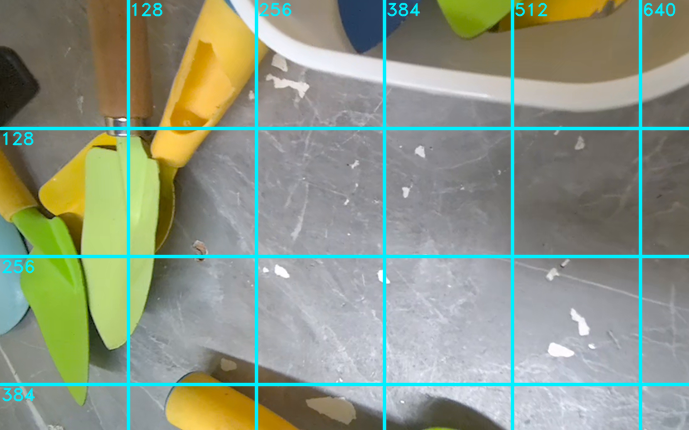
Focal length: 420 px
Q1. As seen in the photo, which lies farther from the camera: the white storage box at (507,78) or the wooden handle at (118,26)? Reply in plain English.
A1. The wooden handle is the farther one.

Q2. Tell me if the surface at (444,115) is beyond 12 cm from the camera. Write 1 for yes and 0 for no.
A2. 1

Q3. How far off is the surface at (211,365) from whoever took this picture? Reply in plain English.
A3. Close to 24.1 cm.

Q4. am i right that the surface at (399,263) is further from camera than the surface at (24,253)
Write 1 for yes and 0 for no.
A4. 0

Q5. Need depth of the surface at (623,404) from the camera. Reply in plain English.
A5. It's about 15.4 cm away.

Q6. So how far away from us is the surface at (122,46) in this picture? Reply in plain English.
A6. 21.4 cm from the camera.

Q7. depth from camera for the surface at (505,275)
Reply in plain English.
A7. Estimated at 17.0 cm.

